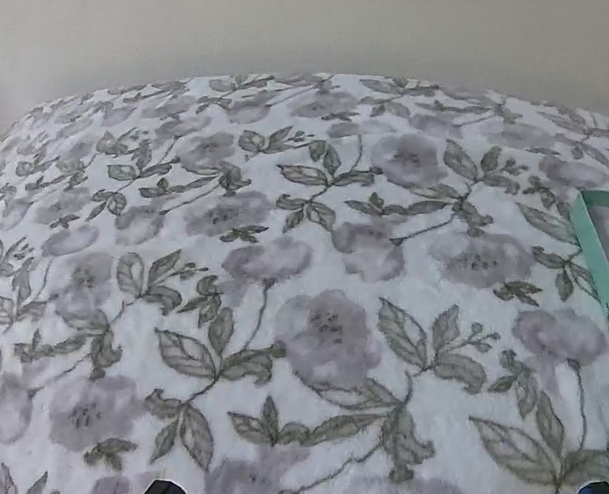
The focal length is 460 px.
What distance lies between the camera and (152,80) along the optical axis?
70.1 cm

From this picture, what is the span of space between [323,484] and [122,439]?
134 millimetres

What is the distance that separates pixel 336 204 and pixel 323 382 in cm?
16.9

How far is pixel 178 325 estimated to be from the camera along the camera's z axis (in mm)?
319

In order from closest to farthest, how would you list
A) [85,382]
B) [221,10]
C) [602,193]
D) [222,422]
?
1. [222,422]
2. [85,382]
3. [602,193]
4. [221,10]

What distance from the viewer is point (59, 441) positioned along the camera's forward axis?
263 millimetres

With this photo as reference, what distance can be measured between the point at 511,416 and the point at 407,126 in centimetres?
32.9

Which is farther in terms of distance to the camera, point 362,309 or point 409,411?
point 362,309

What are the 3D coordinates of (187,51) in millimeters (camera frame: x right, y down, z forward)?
(-186, -307, 648)

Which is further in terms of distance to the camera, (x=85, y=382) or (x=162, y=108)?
(x=162, y=108)

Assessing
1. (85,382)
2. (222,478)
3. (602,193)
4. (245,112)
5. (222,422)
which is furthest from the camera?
(245,112)

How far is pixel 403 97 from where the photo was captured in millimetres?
521

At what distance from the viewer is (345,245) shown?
0.352 m

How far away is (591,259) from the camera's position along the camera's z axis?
0.299 metres

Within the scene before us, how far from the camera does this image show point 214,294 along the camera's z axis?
1.098 feet

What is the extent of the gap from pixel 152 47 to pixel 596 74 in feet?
2.062

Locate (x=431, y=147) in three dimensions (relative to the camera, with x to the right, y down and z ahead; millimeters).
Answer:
(117, -99, 424)

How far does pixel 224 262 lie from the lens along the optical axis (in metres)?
0.357

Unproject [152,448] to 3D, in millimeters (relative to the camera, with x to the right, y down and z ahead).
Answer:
(-98, 118, 252)

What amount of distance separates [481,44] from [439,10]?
6.6 cm

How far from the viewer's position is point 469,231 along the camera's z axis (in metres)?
0.348

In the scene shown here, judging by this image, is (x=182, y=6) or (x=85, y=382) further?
(x=182, y=6)

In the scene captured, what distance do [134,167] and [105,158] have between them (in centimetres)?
6.8
